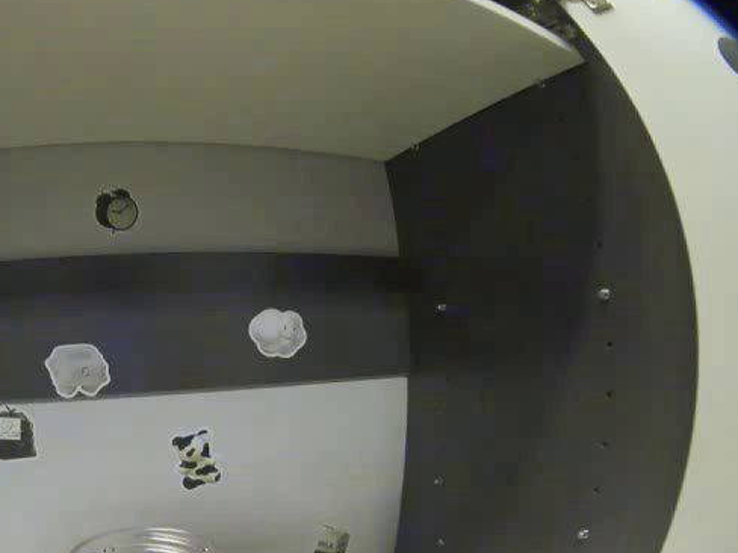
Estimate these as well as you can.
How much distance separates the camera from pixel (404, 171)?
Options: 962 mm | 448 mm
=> 448 mm
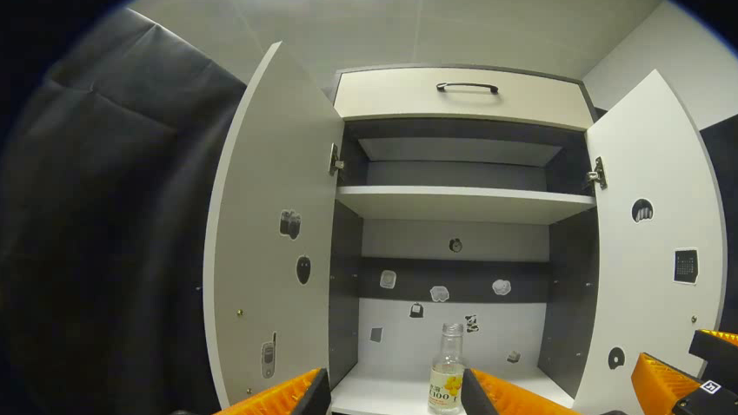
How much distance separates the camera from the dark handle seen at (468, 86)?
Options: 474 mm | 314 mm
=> 474 mm
